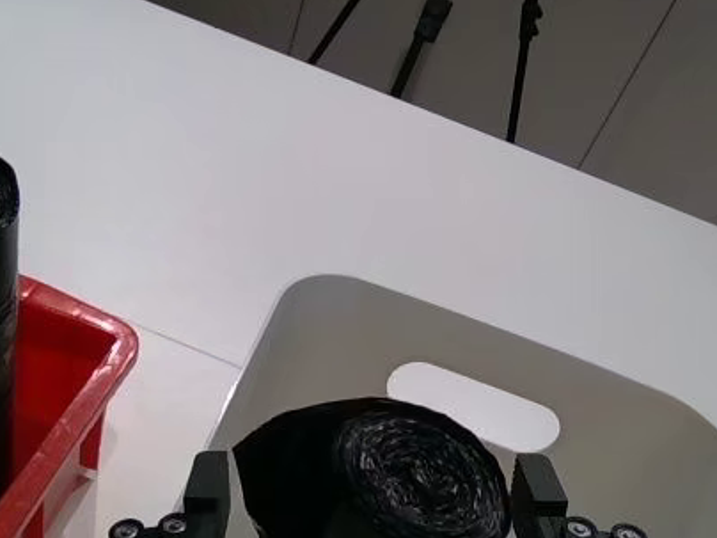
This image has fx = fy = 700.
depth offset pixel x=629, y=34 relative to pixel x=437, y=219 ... 179.2 cm
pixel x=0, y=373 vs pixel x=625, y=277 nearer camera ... pixel x=0, y=373
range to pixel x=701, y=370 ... 62.8 cm
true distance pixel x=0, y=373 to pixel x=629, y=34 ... 262.1 cm
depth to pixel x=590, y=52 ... 253.1 cm
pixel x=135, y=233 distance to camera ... 50.1 cm
